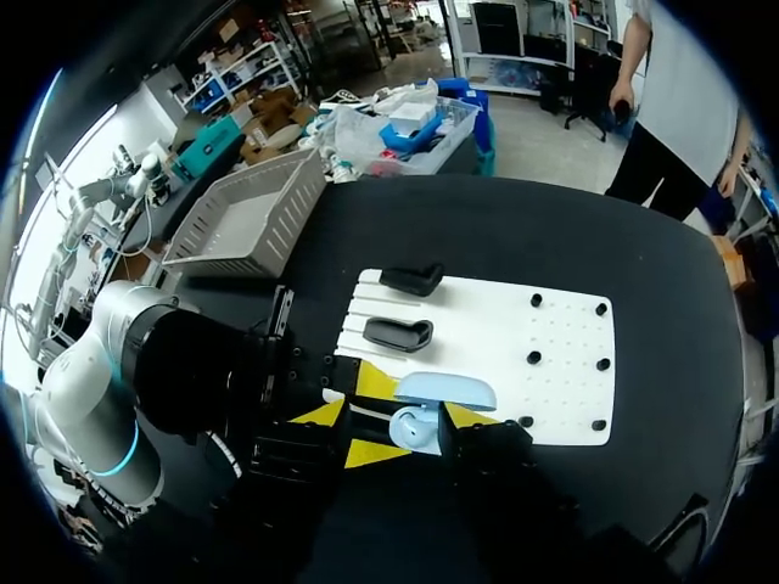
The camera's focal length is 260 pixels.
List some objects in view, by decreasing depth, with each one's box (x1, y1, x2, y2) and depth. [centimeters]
- cardboard box: [240, 141, 281, 165], 203.2 cm
- cardboard box: [290, 106, 318, 128], 201.9 cm
- teal box: [174, 116, 241, 180], 81.1 cm
- clear plastic bin: [346, 96, 480, 176], 57.6 cm
- gray plastic crate: [163, 150, 326, 277], 45.3 cm
- black plastic handle: [380, 263, 444, 297], 25.4 cm
- black plastic handle: [363, 318, 433, 353], 23.0 cm
- white pegboard: [335, 269, 616, 445], 21.3 cm

